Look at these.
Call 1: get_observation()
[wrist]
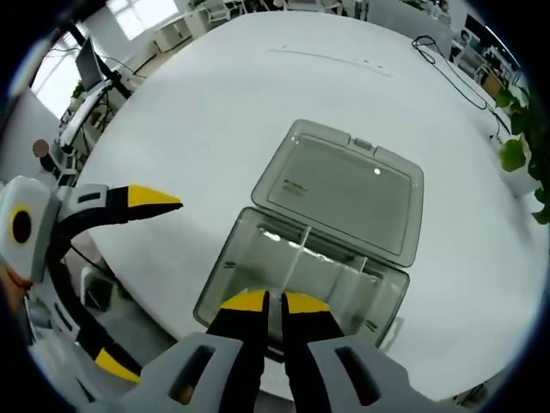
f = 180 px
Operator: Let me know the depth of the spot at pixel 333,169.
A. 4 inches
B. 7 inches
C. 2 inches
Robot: B. 7 inches
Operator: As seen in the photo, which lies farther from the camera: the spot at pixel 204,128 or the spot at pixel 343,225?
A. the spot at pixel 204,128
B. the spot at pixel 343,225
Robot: A. the spot at pixel 204,128
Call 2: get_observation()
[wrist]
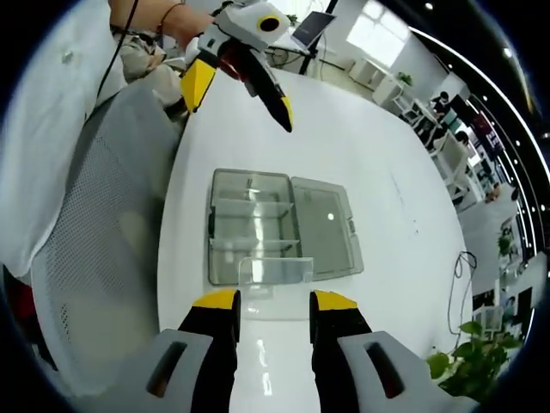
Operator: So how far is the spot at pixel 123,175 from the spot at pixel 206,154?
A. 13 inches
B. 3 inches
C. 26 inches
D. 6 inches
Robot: D. 6 inches
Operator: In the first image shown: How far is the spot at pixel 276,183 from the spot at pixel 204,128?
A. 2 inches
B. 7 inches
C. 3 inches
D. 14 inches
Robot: B. 7 inches
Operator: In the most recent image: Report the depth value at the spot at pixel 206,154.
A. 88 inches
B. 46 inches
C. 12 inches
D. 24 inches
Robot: C. 12 inches
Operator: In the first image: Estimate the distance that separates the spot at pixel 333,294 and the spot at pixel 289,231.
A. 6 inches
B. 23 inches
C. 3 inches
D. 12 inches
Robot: C. 3 inches
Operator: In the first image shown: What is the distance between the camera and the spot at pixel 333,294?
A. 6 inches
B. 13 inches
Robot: A. 6 inches
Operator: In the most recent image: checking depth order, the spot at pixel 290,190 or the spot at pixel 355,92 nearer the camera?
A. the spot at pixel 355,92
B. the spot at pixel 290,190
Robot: B. the spot at pixel 290,190
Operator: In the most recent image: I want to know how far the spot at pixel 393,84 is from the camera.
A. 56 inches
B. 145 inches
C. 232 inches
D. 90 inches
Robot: D. 90 inches
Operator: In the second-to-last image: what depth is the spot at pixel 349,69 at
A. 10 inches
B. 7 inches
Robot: A. 10 inches
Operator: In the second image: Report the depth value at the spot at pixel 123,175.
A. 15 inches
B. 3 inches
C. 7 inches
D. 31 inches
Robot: C. 7 inches
